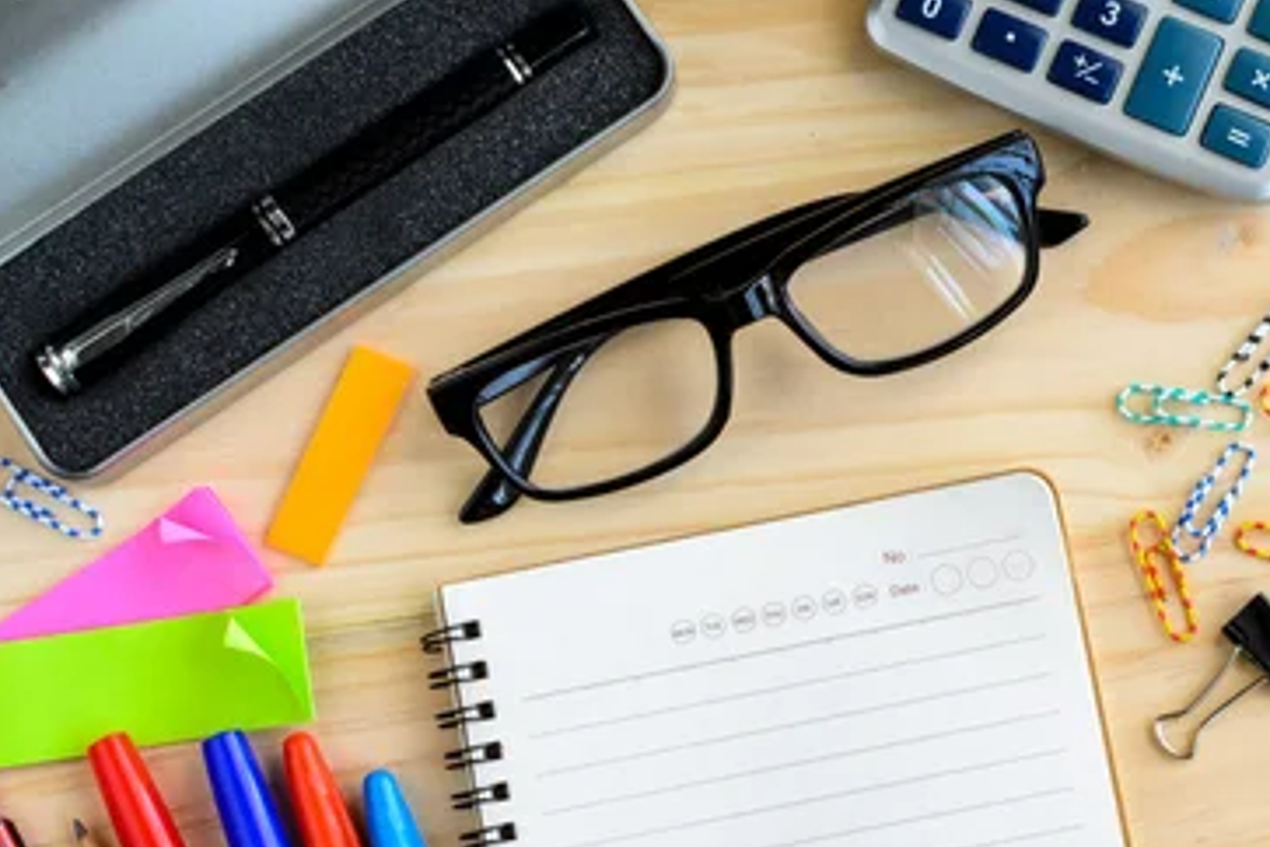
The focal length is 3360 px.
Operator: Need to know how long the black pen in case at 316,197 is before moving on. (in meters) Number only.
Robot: 0.138
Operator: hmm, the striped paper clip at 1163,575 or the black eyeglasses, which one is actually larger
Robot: black eyeglasses
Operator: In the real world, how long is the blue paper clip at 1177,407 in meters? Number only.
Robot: 0.029
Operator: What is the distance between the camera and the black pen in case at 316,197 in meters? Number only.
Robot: 0.715
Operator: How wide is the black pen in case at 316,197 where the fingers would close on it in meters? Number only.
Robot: 0.011
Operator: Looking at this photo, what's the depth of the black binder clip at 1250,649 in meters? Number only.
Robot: 0.709
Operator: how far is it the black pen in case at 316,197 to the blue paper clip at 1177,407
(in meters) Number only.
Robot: 0.189
